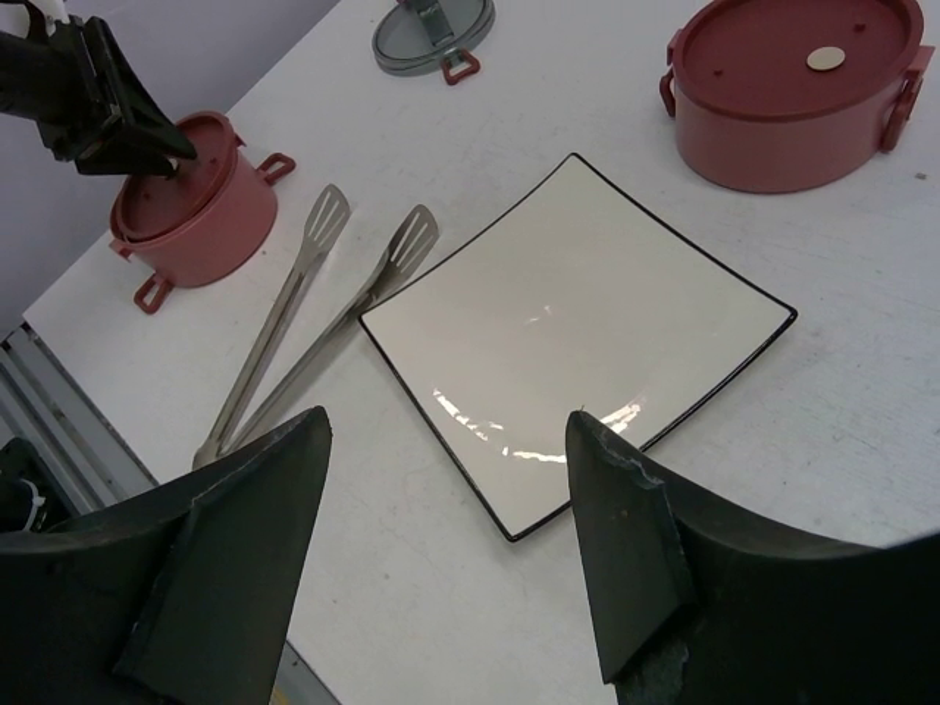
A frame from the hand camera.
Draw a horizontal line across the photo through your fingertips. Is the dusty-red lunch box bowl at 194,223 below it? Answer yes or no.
no

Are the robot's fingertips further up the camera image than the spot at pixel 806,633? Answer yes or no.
yes

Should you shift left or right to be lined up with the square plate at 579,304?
right

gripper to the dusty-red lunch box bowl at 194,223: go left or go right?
left

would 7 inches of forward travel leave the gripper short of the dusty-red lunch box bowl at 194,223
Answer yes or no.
yes

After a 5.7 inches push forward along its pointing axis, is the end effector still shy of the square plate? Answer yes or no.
yes

